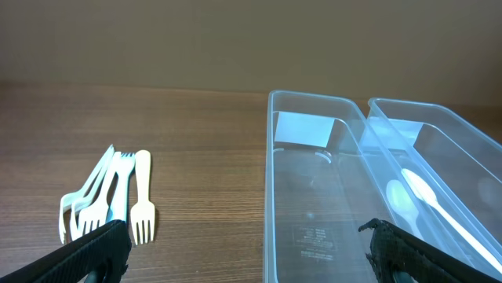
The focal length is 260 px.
<question>The white spoon at [403, 207], left or right of the fingertips, and how much? In cm, please. Digits only. Positive means left.</question>
<answer>-17.6</answer>
<question>How far must the end effector move forward until its tips are level with the white spoon at [403, 207]? In cm, please. Digits only.</question>
<answer>15.8</answer>
